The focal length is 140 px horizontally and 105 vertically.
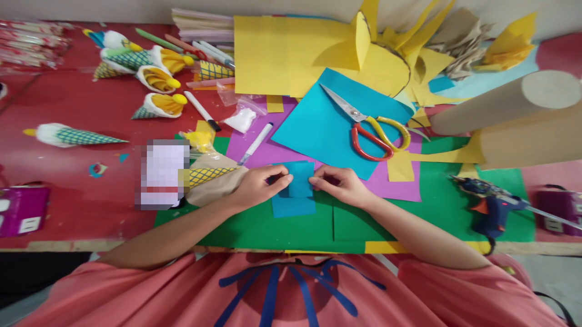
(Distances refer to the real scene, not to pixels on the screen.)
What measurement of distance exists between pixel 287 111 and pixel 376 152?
0.205 m

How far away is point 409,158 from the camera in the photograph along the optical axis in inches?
11.04

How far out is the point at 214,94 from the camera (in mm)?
293

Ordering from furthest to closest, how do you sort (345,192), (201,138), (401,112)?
(401,112), (201,138), (345,192)

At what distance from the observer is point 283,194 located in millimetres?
263

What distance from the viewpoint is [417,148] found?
283mm

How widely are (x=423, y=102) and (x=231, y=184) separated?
0.439m

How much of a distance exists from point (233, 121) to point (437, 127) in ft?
1.304

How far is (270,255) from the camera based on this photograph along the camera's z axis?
25.2 centimetres

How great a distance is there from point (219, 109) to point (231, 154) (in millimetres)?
127

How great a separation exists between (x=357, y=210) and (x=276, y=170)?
0.182m

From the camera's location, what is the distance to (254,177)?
0.664ft

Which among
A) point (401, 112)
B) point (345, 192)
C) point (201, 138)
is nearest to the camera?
point (345, 192)

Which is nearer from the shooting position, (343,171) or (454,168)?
(343,171)

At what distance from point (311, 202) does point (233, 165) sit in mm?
171

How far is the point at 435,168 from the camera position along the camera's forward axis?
0.281 meters

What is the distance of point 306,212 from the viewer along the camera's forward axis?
260 mm

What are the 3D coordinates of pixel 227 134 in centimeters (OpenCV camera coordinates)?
(-13.0, -7.8, 28.0)

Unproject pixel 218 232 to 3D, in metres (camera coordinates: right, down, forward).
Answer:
(-0.136, 0.163, 0.257)

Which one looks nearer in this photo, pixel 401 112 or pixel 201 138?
pixel 201 138

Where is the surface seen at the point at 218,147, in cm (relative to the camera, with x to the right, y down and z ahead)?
(-14.6, -4.5, 27.8)

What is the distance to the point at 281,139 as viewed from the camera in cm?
26.5

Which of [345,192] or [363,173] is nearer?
[345,192]
